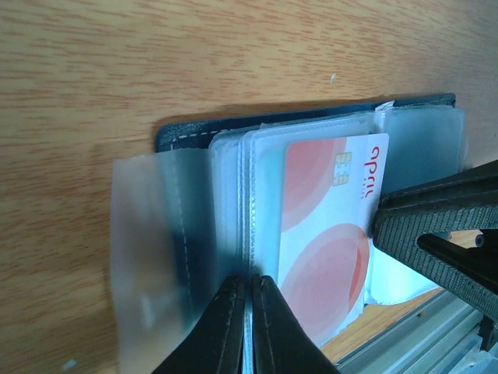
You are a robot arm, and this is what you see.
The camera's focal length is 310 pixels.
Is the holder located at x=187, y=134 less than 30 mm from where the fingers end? No
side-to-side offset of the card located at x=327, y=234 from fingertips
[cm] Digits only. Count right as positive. +2.7
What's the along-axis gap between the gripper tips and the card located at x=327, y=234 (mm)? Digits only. 18
